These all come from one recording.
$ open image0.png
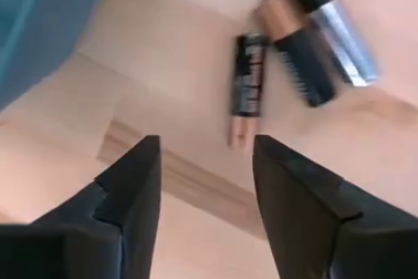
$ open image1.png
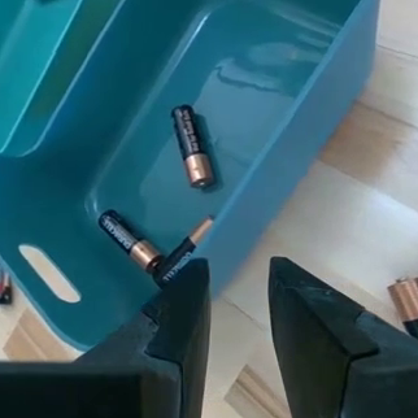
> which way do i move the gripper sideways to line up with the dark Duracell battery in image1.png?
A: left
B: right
A
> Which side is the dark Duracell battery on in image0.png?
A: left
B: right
B
